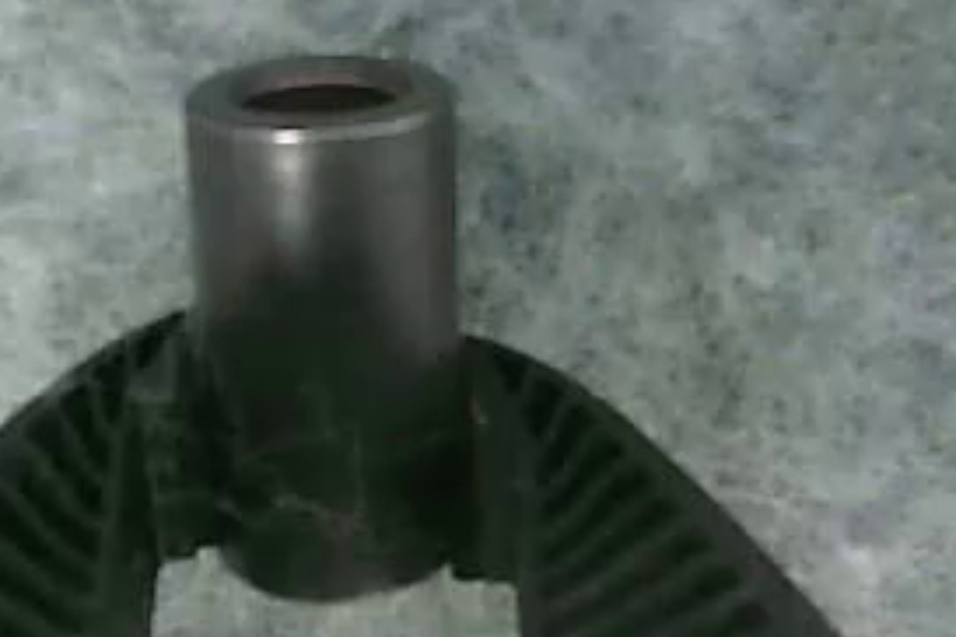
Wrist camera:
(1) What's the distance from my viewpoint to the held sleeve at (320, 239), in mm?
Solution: roughly 104 millimetres
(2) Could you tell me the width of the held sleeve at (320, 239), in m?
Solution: roughly 0.019 metres
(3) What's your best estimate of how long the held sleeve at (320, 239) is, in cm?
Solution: roughly 3.8 centimetres
